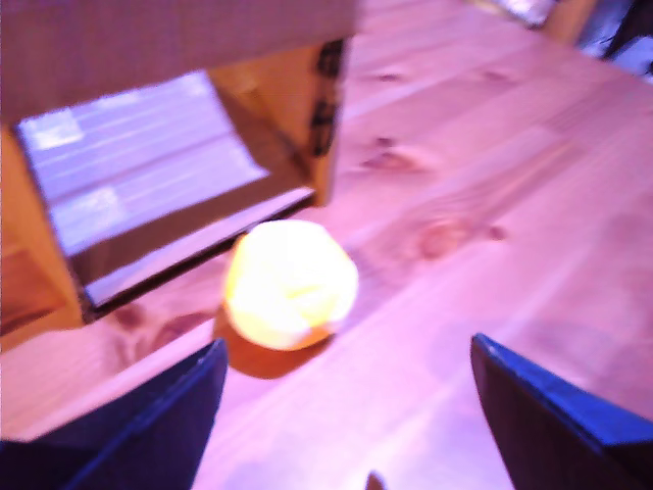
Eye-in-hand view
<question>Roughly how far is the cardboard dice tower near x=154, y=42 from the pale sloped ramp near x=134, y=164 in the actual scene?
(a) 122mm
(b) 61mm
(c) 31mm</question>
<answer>(a) 122mm</answer>
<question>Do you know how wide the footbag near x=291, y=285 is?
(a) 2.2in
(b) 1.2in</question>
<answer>(a) 2.2in</answer>
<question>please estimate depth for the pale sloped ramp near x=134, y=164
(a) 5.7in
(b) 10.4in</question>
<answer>(b) 10.4in</answer>
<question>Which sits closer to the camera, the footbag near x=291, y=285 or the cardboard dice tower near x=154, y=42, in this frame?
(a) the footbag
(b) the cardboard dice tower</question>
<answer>(b) the cardboard dice tower</answer>
